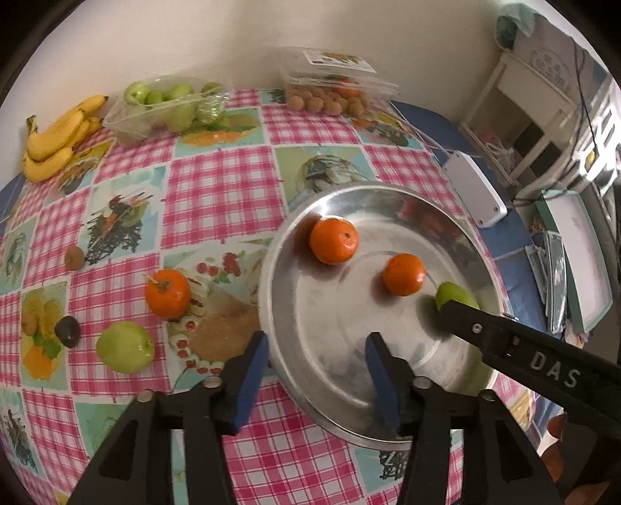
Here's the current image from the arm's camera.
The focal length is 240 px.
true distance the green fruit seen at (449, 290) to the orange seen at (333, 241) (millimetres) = 113
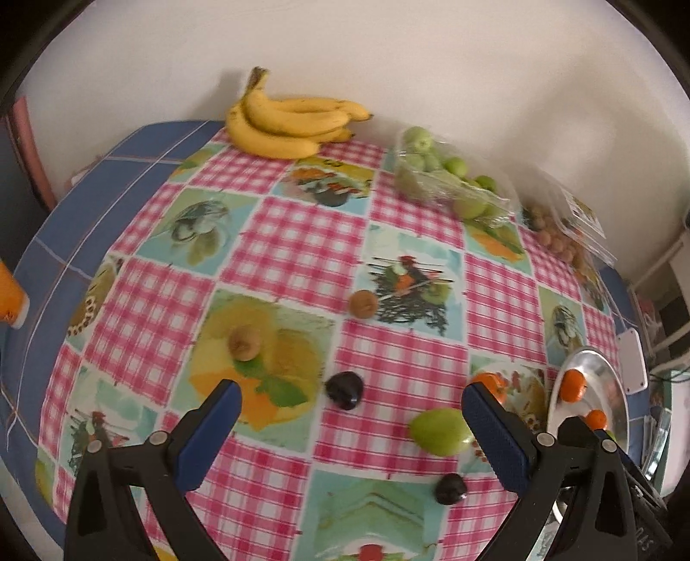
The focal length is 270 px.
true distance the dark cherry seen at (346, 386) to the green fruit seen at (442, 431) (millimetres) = 77
